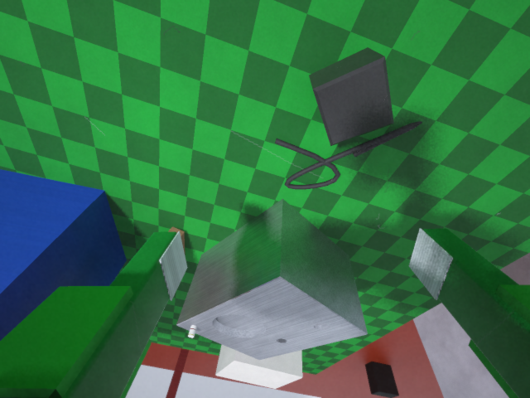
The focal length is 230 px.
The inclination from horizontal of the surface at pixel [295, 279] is 90 deg.
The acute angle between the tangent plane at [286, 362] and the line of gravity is 0 deg.
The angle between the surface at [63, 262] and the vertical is 0 deg.
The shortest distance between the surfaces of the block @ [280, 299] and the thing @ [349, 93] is 0.06 m.
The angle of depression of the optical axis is 50 deg.
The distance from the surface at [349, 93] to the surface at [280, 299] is 0.12 m.
